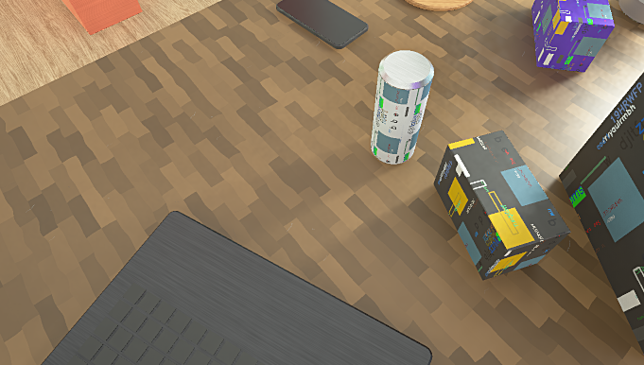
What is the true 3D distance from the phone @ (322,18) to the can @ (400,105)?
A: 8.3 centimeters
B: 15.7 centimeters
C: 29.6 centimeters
C
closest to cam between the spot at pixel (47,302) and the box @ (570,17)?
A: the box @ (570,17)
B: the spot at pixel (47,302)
B
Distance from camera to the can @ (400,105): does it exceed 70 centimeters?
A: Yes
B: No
B
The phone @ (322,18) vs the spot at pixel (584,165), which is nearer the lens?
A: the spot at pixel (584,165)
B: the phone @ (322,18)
A
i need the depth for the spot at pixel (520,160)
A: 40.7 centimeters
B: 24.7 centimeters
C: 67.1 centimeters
A
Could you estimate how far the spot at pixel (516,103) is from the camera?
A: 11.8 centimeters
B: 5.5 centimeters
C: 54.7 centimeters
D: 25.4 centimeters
C
